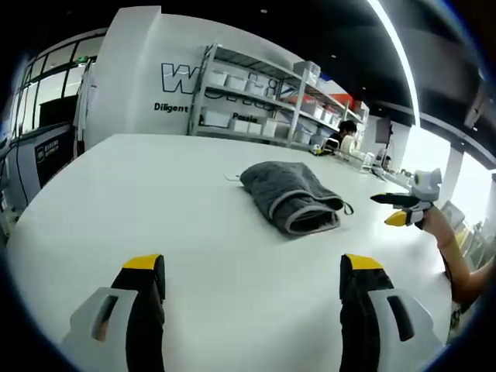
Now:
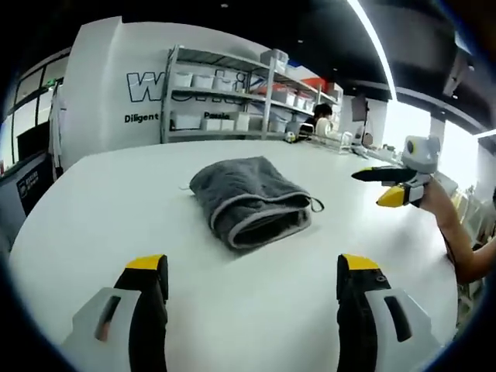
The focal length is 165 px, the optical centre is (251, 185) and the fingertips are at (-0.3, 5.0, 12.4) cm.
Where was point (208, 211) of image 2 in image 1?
[267, 199]
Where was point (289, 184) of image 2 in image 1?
[327, 189]
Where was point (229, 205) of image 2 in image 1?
[289, 197]
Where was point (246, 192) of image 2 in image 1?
[301, 188]
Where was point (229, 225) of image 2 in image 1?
[289, 212]
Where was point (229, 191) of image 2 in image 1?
[288, 185]
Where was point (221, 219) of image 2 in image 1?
[280, 207]
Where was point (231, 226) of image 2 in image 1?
[290, 213]
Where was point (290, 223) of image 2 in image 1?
[325, 221]
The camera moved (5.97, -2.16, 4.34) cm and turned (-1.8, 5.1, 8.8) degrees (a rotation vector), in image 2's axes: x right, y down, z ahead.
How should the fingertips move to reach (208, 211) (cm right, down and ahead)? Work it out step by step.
In image 1: (267, 199)
Lens distortion: small
With the camera's turn undone = (267, 199) rotated by (1.8, -5.1, -8.8) degrees = (254, 192)
Parallax in x = 254 - 208 = 46 px
Pixels from centre = 254 - 251 = 3 px
Depth = (focal length * move right - pixels from centre * move ahead) / parallax = (165 * 5.97 - 3 * 4.34) / 46 = (985.05 - 13.02) / 46 = 972.03 / 46 = 21.1 cm
Right of the camera = (x - centre x) * depth / focal length = (208 - 251) * 21.1 / 165 = -5.5 cm
Down from the camera = (y - centre y) * depth / focal length = (211 - 185) * 21.1 / 165 = 3.3 cm
From the fingertips = (right, down, depth) - fingertips = (-5.5, 3.3, 21.1) - (-0.3, 5.0, 12.4) = (-5.2, -1.7, 8.7) cm
Would the fingertips close on that exact spot? no
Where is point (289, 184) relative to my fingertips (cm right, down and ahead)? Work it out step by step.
In image 1: (327, 189)
Lens distortion: too large to triangulate
Estimated depth: about 27.8 cm
Right of the camera: about 6.6 cm
Down from the camera: about -0.2 cm
From the fingertips = (right, down, depth) - fingertips = (6.6, -0.2, 27.8) - (-0.3, 5.0, 12.4) = (6.9, -5.2, 15.4) cm
Would the fingertips close on that exact spot? no
